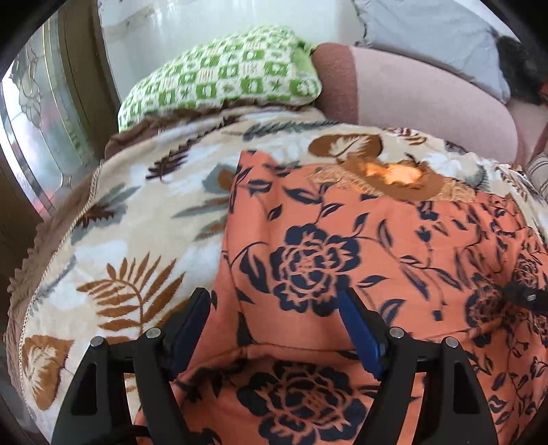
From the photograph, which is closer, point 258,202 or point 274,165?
point 258,202

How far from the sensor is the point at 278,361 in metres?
0.12

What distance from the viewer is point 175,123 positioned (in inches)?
13.01

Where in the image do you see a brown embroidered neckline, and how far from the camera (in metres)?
(393, 174), 0.235 metres

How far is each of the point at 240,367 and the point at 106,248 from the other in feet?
0.71

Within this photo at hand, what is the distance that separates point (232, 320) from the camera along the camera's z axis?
12.1 cm

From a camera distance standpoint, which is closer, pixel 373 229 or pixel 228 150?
pixel 373 229

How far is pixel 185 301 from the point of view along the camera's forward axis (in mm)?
152

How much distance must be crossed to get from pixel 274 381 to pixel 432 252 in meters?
0.17

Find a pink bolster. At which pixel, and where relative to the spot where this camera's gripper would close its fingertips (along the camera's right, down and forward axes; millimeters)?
(411,99), offset (329, -358, 211)

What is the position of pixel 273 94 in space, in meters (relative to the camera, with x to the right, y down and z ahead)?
(0.000, -0.269, 0.336)

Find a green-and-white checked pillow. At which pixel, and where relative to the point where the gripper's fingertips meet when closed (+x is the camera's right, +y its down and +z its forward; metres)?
[223, 75], offset (-0.099, -0.353, 0.190)

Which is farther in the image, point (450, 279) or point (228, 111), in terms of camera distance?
point (228, 111)

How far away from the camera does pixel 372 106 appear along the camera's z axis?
380 mm

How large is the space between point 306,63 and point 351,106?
156 mm

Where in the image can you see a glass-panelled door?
[34, 136]

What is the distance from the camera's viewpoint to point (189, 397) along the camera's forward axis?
91mm

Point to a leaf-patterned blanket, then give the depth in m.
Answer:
[136,219], 0.229 m

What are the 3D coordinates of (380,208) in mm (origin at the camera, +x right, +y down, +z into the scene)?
(103, -26, 182)

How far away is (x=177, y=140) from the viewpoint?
0.33m

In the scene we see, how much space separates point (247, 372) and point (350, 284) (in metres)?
0.09

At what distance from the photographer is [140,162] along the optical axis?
30.9cm

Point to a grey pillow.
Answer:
[427,30]
